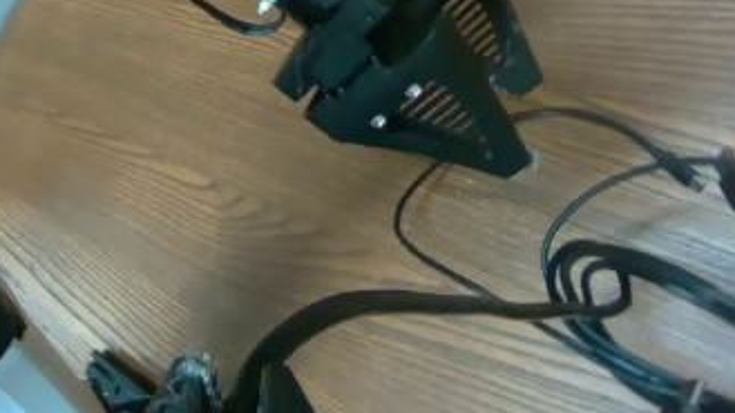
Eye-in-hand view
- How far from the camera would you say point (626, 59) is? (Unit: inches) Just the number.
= 20.8
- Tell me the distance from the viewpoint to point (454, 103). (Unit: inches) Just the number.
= 11.3
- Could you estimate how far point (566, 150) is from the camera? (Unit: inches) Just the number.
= 21.2
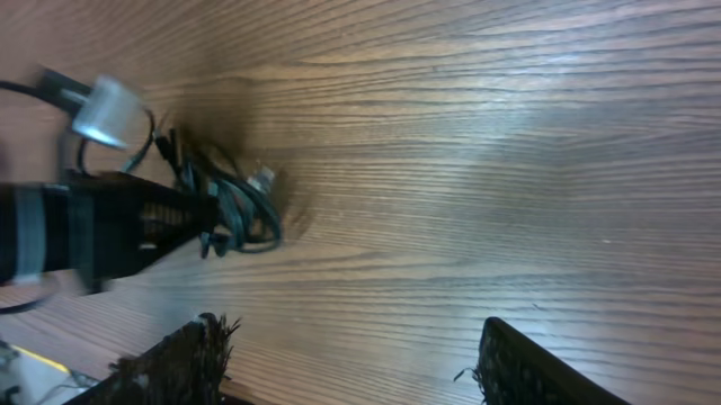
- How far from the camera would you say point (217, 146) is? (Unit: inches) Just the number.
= 14.4
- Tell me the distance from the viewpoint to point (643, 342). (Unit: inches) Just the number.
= 9.4
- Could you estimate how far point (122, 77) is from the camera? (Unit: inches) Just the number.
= 16.1
